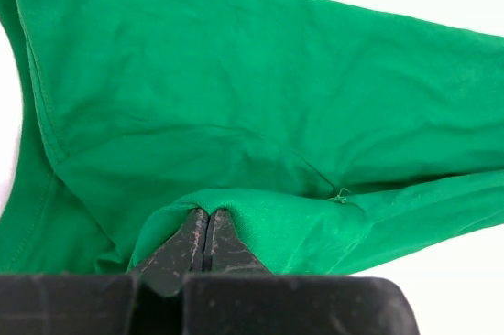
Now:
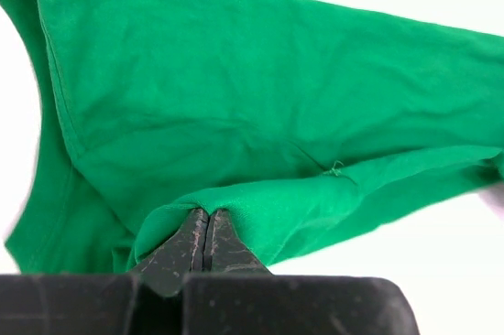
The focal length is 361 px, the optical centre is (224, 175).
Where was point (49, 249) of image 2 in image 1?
[25, 259]
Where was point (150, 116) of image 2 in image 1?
[143, 122]
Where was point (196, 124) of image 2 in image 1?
[192, 131]
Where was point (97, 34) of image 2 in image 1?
[88, 32]
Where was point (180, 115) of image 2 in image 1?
[176, 122]
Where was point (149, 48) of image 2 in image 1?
[146, 48]
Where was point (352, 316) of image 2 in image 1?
on the gripper
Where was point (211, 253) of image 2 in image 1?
on the gripper
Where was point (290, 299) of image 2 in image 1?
on the gripper
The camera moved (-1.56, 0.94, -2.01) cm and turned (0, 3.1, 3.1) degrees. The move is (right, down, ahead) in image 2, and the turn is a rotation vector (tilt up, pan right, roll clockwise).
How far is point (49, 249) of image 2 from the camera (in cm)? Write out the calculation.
Same point in image 1: (25, 259)
Lens distortion: small
Without the rotation = (25, 259) rotated by (0, -3.1, -3.1) degrees = (4, 273)
Shift in x = 4 - 49 = -45 px
Pixels from centre = 4 - 224 = -220 px
Depth = (focal length * move right - pixels from centre * move ahead) / shift = (361 * (-1.56) - (-220) * (-2.01)) / (-45) = (-563.16 - 442.2) / (-45) = -1005.36 / (-45) = 22.3 cm
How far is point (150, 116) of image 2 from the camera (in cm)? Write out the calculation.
Same point in image 1: (143, 122)
Lens distortion: small
Without the rotation = (143, 122) rotated by (0, -3.1, -3.1) degrees = (119, 126)
Shift in x = 119 - 150 = -31 px
Pixels from centre = 119 - 224 = -105 px
Depth = (focal length * move right - pixels from centre * move ahead) / shift = (361 * (-1.56) - (-105) * (-2.01)) / (-31) = (-563.16 - 211.05) / (-31) = -774.21 / (-31) = 25.0 cm
